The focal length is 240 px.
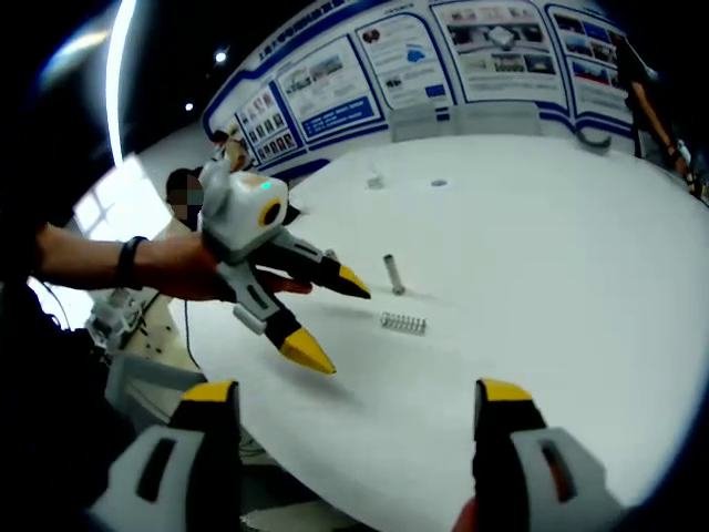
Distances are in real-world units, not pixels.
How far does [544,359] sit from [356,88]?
2.541 metres

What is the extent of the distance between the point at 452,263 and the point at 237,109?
392.6 cm

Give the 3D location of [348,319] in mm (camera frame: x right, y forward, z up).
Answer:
(-13, 291, -57)

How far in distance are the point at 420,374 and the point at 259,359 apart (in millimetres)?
214

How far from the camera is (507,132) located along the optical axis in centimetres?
70.5

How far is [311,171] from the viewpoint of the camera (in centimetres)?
292.4

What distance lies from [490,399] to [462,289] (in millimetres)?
197

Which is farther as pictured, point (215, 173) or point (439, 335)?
point (439, 335)

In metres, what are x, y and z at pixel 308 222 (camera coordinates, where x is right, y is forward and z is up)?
(-0.129, 0.584, 0.136)

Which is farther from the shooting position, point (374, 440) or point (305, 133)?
point (305, 133)

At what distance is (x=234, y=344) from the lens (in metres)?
0.329

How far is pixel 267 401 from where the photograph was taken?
232mm

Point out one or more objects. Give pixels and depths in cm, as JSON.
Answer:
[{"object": "spring", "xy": [404, 323], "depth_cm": 25.4}]

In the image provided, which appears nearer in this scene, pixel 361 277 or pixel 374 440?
pixel 374 440

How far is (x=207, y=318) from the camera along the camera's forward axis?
16.53 inches

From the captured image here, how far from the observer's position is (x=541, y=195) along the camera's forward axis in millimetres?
335

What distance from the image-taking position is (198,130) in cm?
308.5

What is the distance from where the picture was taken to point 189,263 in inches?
6.86
